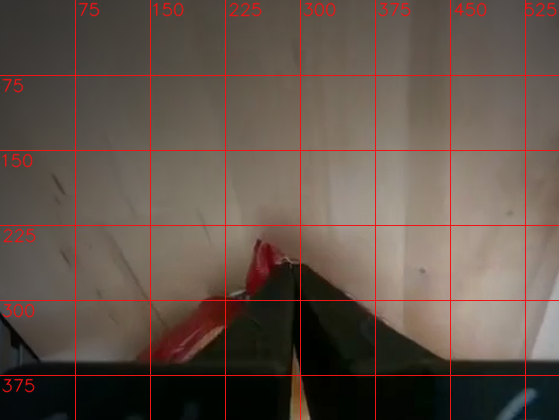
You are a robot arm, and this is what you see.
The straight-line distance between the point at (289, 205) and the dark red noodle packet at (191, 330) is 5 centimetres.
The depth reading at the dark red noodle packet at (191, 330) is 12 centimetres.
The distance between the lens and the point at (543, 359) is 14 centimetres.
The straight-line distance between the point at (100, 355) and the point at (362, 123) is 13 centimetres.
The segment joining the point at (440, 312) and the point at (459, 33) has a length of 8 centimetres.
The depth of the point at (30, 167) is 10 centimetres.
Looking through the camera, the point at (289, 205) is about 10 centimetres away.
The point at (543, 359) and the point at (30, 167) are 17 centimetres apart.
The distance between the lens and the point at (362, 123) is 9 centimetres.
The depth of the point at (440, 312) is 12 centimetres.
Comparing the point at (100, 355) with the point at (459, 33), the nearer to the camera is the point at (459, 33).
